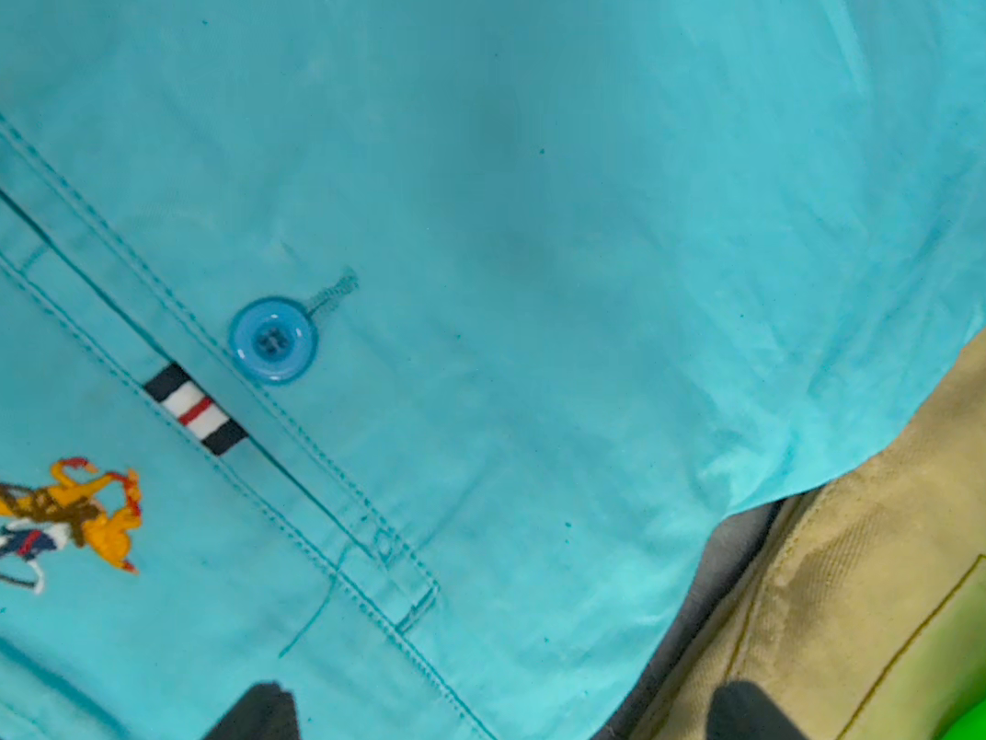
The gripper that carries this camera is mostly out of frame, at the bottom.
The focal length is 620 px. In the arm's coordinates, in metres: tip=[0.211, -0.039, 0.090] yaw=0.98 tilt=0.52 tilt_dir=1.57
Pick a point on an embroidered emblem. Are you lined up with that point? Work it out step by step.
Embroidered emblem: at (58, 515)
Going straight down, the gripper lands at: (391, 559)
Error right in the picture ≈ -0.062 m
Error up in the picture ≈ 0.020 m
Picture right, in the arm's axes = (cos(yaw), sin(yaw)) = (cos(0.98), sin(0.98)) = (0.557, 0.830)
Picture up, in the arm's axes = (-sin(yaw), cos(yaw)) = (-0.830, 0.557)
Move = error right × picture right + error up × picture up = -0.062 × (0.557, 0.830) + 0.020 × (-0.830, 0.557) = (-0.051, -0.040) m
New position = tip + move = (0.211, -0.039) + (-0.051, -0.040) = (0.160, -0.079) m
Length of the move = √((-0.051)² + (-0.040)²) = 0.065 m
Lined up (within 0.02 m)? 0.065 ≥ 0.02, so no
